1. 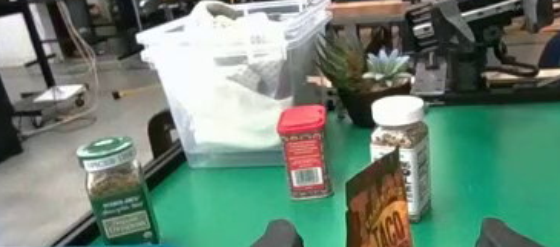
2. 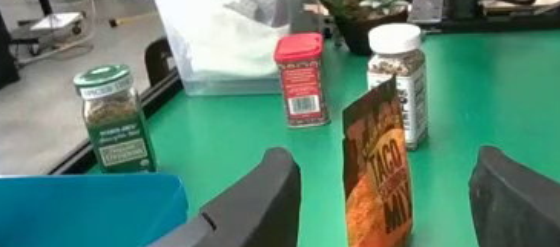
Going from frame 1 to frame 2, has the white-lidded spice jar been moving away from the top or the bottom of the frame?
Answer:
the bottom
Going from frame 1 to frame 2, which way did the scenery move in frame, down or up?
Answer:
up
